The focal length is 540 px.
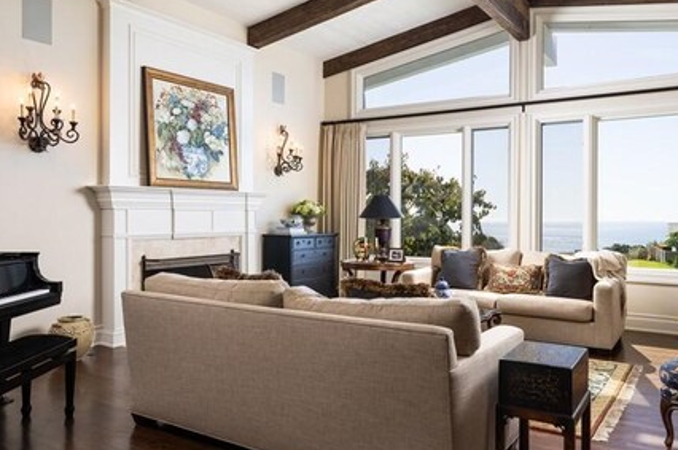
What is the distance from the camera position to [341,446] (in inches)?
93.5

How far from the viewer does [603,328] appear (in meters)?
4.58

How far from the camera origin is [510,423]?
2696mm

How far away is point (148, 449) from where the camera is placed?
2822 millimetres

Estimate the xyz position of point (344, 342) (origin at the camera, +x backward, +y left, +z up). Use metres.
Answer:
(-2.28, -0.03, -0.49)

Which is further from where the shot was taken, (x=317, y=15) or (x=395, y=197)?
(x=395, y=197)

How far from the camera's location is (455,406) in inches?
81.6

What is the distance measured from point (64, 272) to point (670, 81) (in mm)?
6041

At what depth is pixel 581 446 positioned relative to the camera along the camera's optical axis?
2567 mm

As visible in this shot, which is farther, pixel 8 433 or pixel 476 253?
pixel 476 253

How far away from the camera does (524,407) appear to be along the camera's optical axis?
227 centimetres

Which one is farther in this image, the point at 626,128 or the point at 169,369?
the point at 626,128

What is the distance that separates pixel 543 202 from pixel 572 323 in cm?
192

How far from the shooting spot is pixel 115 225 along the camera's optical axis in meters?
5.01

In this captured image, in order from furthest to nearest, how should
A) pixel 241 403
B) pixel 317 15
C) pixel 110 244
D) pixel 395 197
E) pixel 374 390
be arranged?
pixel 395 197, pixel 317 15, pixel 110 244, pixel 241 403, pixel 374 390

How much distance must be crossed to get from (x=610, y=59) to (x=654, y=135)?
960 mm

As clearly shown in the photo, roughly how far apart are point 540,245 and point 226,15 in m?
4.43

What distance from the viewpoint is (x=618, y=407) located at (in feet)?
10.9

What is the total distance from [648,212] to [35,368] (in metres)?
5.63

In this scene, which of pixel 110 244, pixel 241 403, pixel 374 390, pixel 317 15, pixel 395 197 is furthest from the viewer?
pixel 395 197

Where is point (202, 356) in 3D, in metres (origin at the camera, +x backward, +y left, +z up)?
(-2.77, 0.68, -0.66)

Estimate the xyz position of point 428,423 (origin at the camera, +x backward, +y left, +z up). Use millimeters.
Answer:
(-2115, -355, -777)

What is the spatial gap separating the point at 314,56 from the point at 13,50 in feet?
13.0
